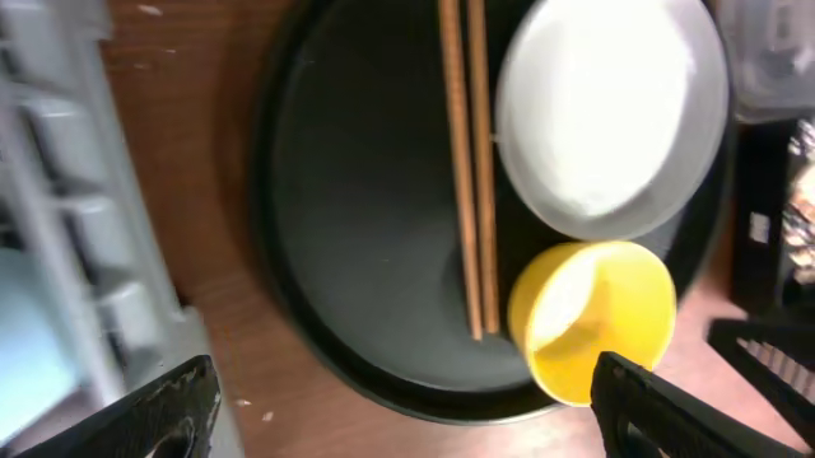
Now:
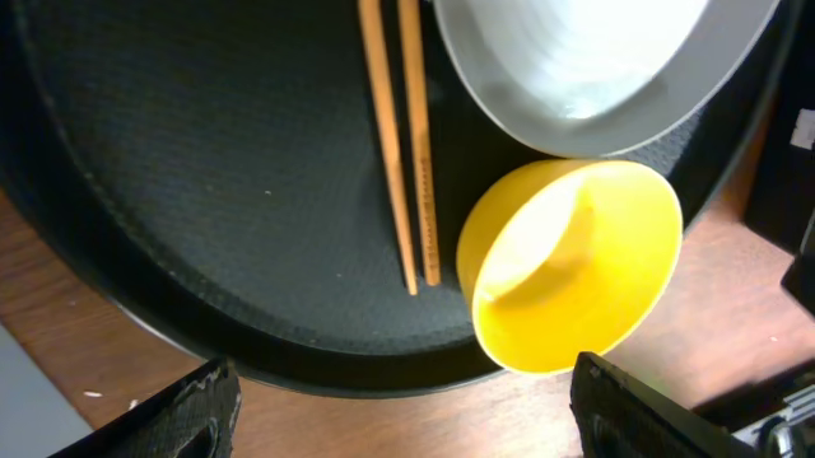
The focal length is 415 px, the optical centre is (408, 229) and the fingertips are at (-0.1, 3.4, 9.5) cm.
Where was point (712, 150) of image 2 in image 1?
[693, 242]
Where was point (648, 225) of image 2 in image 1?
[650, 293]
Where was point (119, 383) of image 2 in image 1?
[263, 395]
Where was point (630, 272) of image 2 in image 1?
[639, 333]
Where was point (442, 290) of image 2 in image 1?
[499, 339]
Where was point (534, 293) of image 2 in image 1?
[568, 347]
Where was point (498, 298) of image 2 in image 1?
[542, 349]
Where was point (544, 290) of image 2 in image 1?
[576, 346]
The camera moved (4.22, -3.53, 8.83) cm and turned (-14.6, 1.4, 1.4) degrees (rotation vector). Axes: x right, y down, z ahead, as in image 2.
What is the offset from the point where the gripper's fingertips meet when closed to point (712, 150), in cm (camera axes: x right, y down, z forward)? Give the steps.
Same point in image 1: (693, 242)
Lens distortion: small
Corrected for the turn = (693, 242) rotated by (14.6, -1.4, -1.4) degrees = (685, 128)
Parallax in x = 685 - 712 = -27 px
Pixels from centre = 685 - 408 = 277 px
Depth = (focal length * move right - pixels from centre * move ahead) / parallax = (415 * 4.22 - 277 * 8.83) / (-27) = (1751.3 - 2445.91) / (-27) = -694.61 / (-27) = 25.7 cm
Right of the camera ~ 19.1 cm
Down from the camera ~ -5.0 cm
Offset = (right, down, depth) - fingertips = (19.1, -5.0, 25.7) - (-0.1, 3.4, 9.5) = (19.2, -8.4, 16.2) cm
Would closing now pinch that exact spot? no
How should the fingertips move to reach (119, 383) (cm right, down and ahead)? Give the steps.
Same point in image 1: (263, 395)
Lens distortion: small
Corrected for the turn = (263, 395) rotated by (14.6, -1.4, -1.4) degrees = (264, 286)
Parallax in x = 264 - 119 = 145 px
Pixels from centre = 264 - 408 = -144 px
Depth = (focal length * move right - pixels from centre * move ahead) / parallax = (415 * 4.22 - (-144) * 8.83) / 145 = (1751.3 - (-1271.52)) / 145 = 3022.82 / 145 = 20.8 cm
Right of the camera ~ -14.7 cm
Down from the camera ~ 7.8 cm
Offset = (right, down, depth) - fingertips = (-14.7, 7.8, 20.8) - (-0.1, 3.4, 9.5) = (-14.6, 4.4, 11.3) cm
Would closing now pinch that exact spot? no
